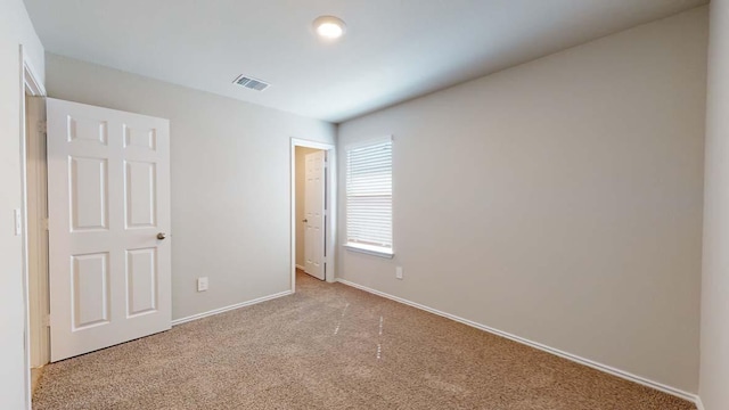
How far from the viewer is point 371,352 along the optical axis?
2.44 metres

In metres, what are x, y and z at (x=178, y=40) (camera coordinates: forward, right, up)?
(2.20, -1.37, 1.21)

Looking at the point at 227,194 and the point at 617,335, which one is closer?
the point at 617,335

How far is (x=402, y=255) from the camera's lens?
3.59m

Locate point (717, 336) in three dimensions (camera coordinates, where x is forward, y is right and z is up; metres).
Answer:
(1.51, 1.78, -0.66)

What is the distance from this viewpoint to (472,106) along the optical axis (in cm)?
291

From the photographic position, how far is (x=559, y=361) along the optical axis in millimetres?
2295

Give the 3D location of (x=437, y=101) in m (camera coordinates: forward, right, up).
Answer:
(3.20, 0.79, 1.10)

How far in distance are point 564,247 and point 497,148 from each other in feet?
3.29

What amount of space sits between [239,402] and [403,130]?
297cm

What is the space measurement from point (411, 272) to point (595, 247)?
1.78m

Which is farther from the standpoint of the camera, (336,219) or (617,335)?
(336,219)

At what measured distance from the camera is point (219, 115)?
3273 mm

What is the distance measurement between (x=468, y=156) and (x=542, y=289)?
1.35 meters

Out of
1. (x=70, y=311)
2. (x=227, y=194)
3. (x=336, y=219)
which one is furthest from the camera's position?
(x=336, y=219)

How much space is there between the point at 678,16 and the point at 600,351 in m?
2.28

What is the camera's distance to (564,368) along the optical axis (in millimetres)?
2203

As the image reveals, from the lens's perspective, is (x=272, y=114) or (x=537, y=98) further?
(x=272, y=114)

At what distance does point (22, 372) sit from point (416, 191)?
10.6 ft

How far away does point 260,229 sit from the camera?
366 centimetres

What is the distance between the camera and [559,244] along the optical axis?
2.38 meters

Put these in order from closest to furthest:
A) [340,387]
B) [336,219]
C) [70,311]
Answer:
[340,387], [70,311], [336,219]

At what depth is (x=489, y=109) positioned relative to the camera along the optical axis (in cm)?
278
